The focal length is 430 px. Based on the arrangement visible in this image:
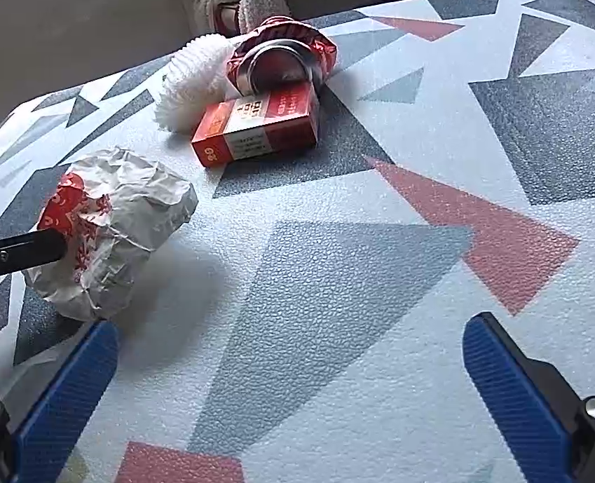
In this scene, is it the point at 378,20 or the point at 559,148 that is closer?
the point at 559,148

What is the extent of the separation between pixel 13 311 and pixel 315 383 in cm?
22.4

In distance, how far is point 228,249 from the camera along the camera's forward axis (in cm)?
23.9

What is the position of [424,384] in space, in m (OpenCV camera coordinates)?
(0.048, 0.055, 0.153)

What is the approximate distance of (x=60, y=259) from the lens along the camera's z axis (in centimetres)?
21.3

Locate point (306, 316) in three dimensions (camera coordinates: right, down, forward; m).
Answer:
(0.004, 0.034, 0.193)

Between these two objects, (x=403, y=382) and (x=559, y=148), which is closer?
(x=403, y=382)

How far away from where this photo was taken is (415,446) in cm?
13.8

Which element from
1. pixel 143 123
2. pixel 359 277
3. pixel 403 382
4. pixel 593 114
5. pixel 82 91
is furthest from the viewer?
pixel 82 91

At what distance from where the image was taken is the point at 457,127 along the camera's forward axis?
0.255 meters

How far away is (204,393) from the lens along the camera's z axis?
0.585ft

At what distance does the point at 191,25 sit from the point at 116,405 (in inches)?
47.27

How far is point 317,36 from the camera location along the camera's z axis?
351mm

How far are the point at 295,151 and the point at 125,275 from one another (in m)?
0.143

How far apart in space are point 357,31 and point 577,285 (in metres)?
0.366

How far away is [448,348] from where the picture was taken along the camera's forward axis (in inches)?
6.30

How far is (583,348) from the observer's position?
0.138 m
